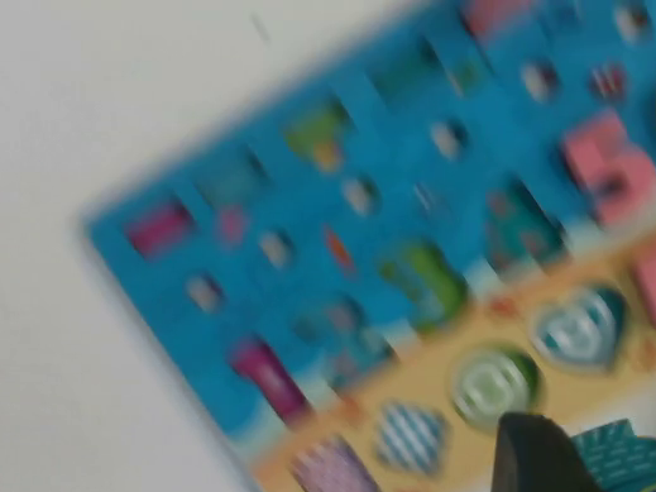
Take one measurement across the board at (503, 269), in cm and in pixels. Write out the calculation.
Actual size ≈ 16.6 cm
Opposite edges: (371, 40), (586, 411)
Size in the image = sqrt((586 - 371)^2 + (411 - 40)^2) = 429 px
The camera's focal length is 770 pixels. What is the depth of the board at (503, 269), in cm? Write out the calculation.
Distance from the camera = focal length * actual size / size in the image = 770 * 16.6 / 429 = 29.8 cm
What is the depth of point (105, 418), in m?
0.310
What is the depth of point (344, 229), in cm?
30.0
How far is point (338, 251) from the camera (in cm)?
30.0
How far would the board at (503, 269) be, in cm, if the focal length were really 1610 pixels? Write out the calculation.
Distance from the camera = focal length * actual size / size in the image = 1610 * 16.6 / 429 = 62.3 cm
